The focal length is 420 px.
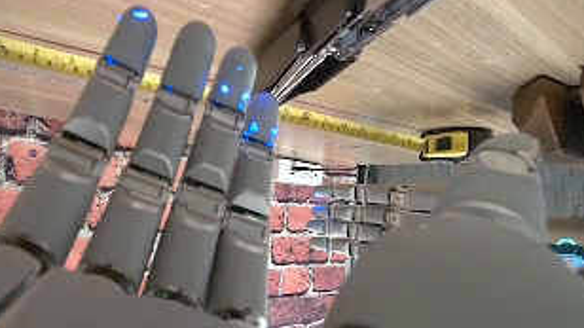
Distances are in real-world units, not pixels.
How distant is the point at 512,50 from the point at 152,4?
0.221 meters

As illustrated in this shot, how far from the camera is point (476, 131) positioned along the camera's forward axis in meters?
0.521

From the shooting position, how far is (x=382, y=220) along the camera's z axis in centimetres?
48.6

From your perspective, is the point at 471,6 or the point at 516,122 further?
the point at 516,122

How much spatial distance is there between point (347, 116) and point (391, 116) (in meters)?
0.044

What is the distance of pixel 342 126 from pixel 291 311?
64.9 centimetres

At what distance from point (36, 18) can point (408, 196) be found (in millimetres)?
389

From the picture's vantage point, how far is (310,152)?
2.678 ft

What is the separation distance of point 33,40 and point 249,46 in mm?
162

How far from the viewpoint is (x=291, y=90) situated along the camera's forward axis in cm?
29.1

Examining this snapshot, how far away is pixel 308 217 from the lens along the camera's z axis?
105.9cm

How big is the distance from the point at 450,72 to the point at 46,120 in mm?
567

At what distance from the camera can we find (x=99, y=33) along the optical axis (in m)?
0.276

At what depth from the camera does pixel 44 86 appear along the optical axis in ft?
1.384

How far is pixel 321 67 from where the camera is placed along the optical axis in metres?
0.244

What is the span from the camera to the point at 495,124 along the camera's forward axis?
499 mm

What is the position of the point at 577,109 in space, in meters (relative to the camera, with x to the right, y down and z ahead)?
(0.204, -0.035, 0.365)

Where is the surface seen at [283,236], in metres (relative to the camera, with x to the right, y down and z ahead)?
(-0.027, 0.158, 0.995)

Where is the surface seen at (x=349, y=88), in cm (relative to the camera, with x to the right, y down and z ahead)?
(4.5, -5.9, 39.1)
